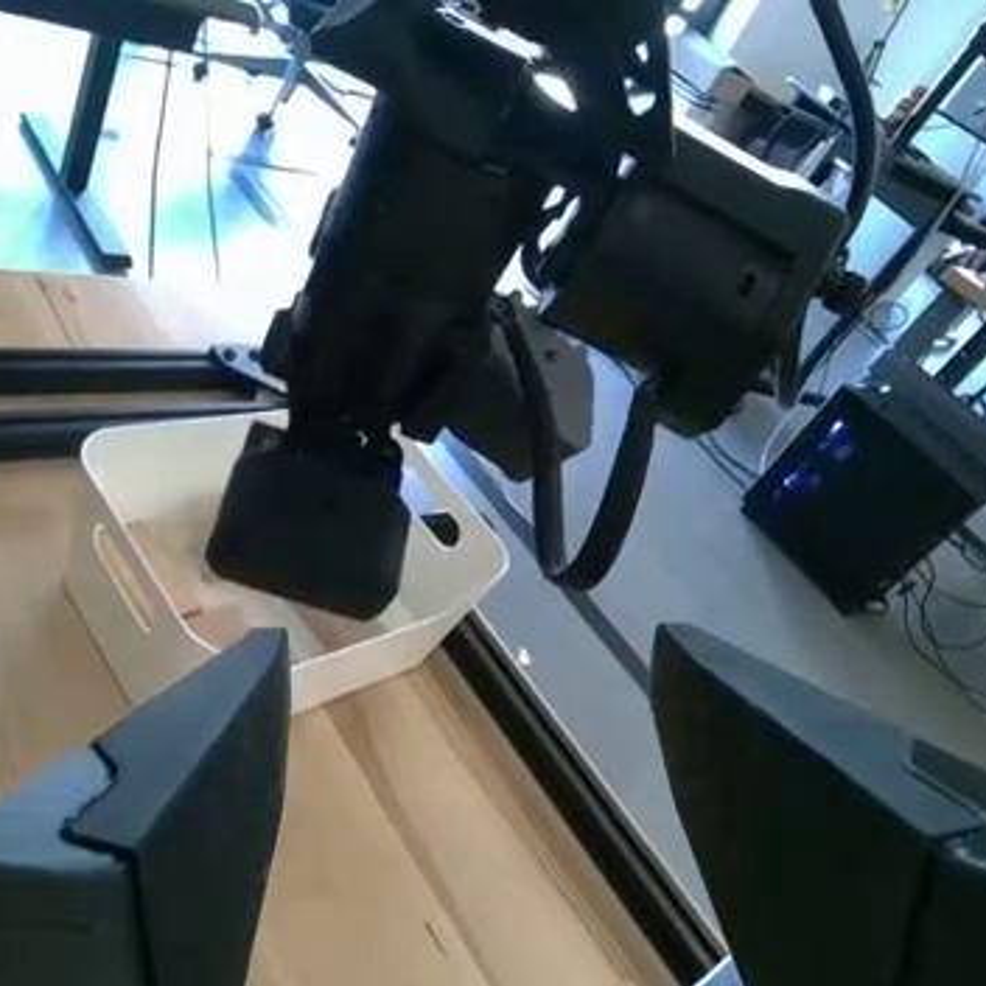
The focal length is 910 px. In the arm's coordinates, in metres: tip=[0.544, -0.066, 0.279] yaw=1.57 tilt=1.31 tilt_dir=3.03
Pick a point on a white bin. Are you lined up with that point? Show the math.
White bin: at (158, 463)
Going straight down, the gripper lands: below the picture
Offset right in the picture ≈ -0.050 m
Offset up in the picture ≈ 0.318 m
Picture right, in the arm's axes = (cos(yaw), sin(yaw)) = (cos(1.57), sin(1.57)) = (0.001, 1.000)
Picture up, in the arm's axes = (-sin(yaw), cos(yaw)) = (-1.000, 0.001)
Move = offset right × picture right + offset up × picture up = -0.050 × (0.001, 1.000) + 0.318 × (-1.000, 0.001) = (-0.318, -0.050) m
New position = tip + move = (0.544, -0.066) + (-0.318, -0.050) = (0.226, -0.116) m
Distance to move = √((-0.318)² + (-0.050)²) = 0.322 m
Lined up (within 0.02 m)? 0.322 ≥ 0.02, so no
